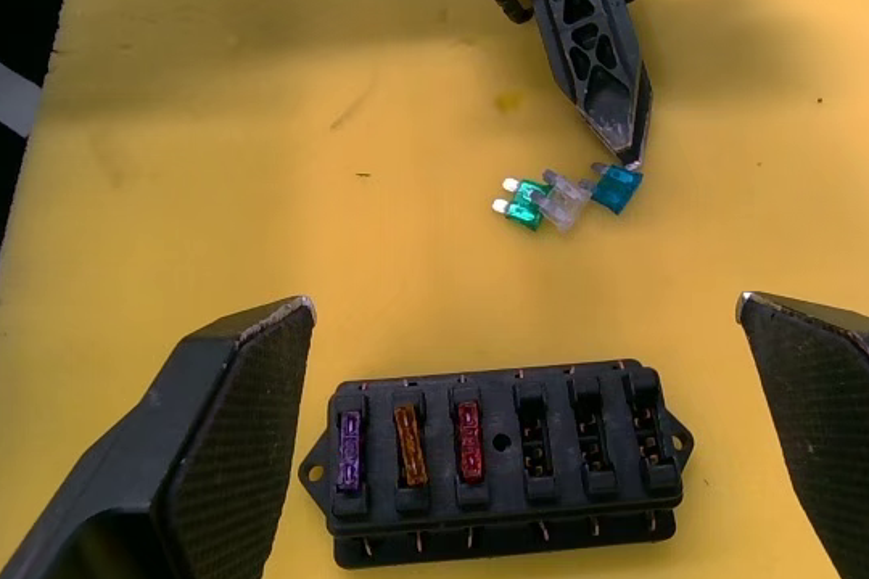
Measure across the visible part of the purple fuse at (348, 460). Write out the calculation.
Physical size: about 2.0 cm
Edges: (348, 491), (350, 412)
Size in the image = sqrt((350 - 348)^2 + (491 - 412)^2) = 79 px
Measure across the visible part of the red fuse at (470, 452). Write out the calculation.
Physical size: about 2.0 cm
Edges: (466, 402), (473, 482)
Size in the image = sqrt((473 - 466)^2 + (482 - 402)^2) = 80 px
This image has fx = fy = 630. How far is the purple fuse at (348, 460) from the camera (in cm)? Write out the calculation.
Depth = focal length * physical size / size in the image = 630 * 2.0 / 79 = 15.9 cm
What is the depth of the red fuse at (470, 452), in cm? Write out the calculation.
Depth = focal length * physical size / size in the image = 630 * 2.0 / 80 = 15.8 cm
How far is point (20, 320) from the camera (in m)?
0.20
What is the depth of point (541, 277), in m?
0.21
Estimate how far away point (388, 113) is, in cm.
24.1
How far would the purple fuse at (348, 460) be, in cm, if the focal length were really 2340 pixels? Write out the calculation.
Depth = focal length * physical size / size in the image = 2340 * 2.0 / 79 = 59.2 cm
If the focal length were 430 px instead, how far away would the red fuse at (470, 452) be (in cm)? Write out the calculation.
Depth = focal length * physical size / size in the image = 430 * 2.0 / 80 = 10.8 cm
